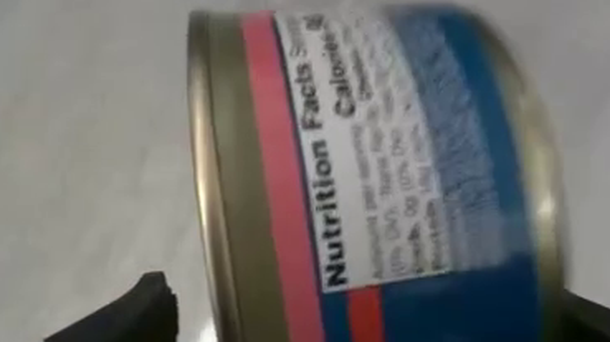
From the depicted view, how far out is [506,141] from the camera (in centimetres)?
7.6

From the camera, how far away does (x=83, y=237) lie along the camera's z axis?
15.6cm

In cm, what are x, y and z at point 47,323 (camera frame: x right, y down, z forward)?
(-7.3, 4.3, 14.6)

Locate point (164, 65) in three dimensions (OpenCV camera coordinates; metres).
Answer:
(-0.047, -0.035, 0.179)

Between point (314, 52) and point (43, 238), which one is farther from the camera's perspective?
point (43, 238)

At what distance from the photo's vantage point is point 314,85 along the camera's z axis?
7.6 centimetres

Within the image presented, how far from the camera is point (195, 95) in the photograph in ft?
0.25

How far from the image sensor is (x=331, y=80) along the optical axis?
0.253 feet

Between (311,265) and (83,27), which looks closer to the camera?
(311,265)

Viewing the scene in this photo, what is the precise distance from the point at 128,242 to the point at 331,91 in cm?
10.1

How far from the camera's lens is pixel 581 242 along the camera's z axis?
0.15 metres

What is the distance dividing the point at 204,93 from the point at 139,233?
9.1 centimetres

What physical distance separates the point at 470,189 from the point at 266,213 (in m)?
0.03

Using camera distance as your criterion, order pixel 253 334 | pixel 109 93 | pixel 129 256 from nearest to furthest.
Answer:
pixel 253 334 < pixel 129 256 < pixel 109 93

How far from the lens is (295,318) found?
0.07m

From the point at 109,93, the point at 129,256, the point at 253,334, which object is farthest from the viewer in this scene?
the point at 109,93

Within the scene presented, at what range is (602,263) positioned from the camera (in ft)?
0.47

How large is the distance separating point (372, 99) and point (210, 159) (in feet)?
0.08

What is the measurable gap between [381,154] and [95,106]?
0.13m

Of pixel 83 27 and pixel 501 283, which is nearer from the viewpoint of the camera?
pixel 501 283

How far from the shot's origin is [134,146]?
167 mm

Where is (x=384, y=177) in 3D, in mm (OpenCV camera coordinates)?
(11, 1, 72)
